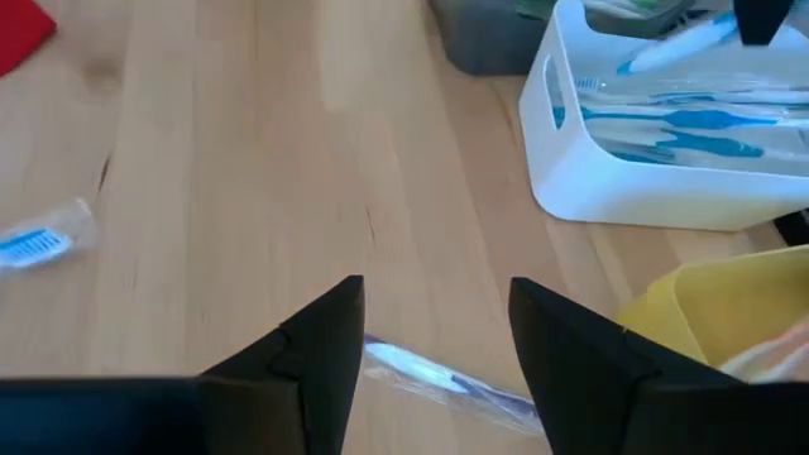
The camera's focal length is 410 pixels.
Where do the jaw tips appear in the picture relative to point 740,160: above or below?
Below
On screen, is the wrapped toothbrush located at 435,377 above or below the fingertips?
Below
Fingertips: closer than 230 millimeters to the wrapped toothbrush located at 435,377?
Yes
